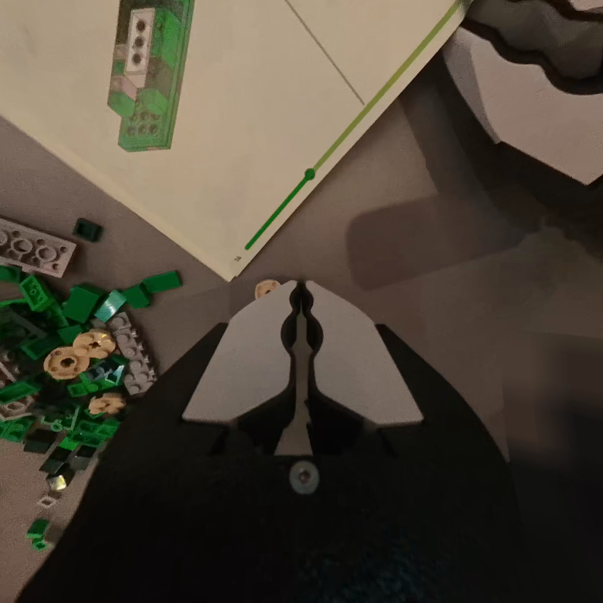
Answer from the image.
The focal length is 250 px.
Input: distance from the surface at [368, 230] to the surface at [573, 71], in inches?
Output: 5.6 inches.
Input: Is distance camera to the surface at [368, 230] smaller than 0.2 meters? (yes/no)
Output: Yes.
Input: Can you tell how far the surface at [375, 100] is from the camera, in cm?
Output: 10.7 centimeters.
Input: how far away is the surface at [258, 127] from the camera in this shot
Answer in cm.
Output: 11.2 centimeters.
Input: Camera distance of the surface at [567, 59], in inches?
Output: 5.5 inches.
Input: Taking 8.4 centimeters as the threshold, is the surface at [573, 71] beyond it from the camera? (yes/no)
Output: Yes.
